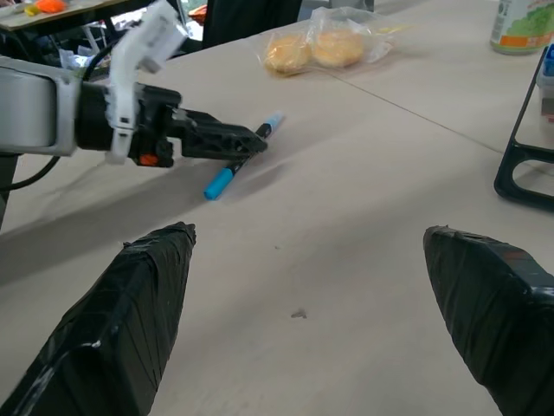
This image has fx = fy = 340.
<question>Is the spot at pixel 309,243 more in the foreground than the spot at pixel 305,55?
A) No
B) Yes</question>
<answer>B) Yes</answer>
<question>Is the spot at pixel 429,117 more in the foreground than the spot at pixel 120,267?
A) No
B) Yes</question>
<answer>A) No</answer>
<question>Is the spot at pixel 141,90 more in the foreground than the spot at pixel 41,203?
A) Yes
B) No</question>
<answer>A) Yes</answer>
